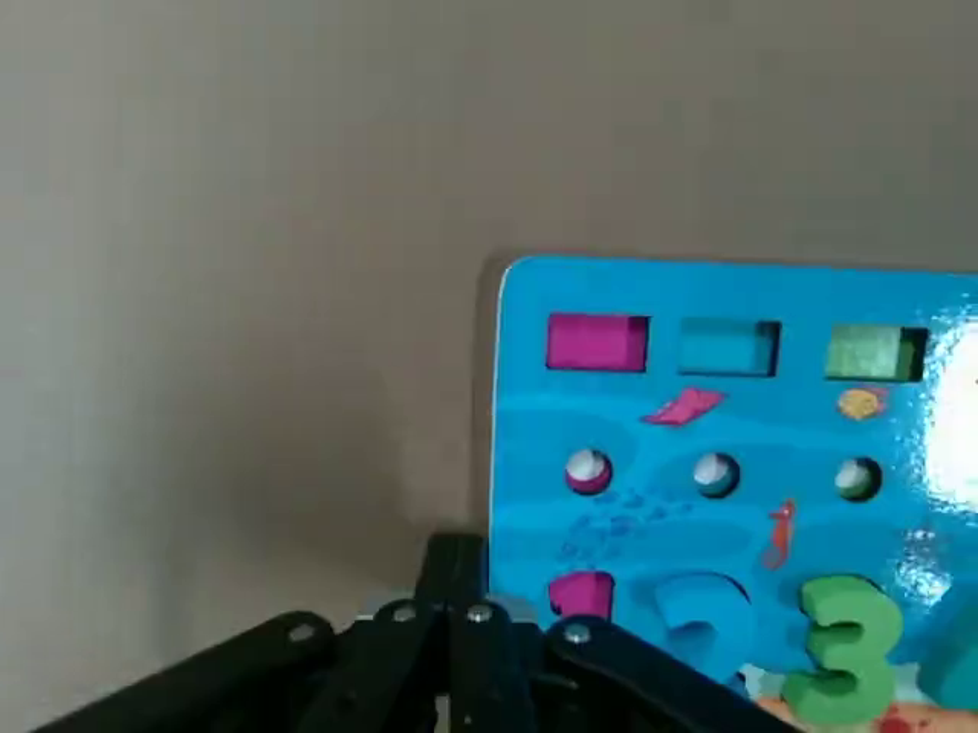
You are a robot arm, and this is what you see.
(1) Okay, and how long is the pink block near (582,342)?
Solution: 2.4 cm
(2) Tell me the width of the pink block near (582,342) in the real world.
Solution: 1.3 cm
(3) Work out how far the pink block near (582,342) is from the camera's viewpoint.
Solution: 14.2 cm
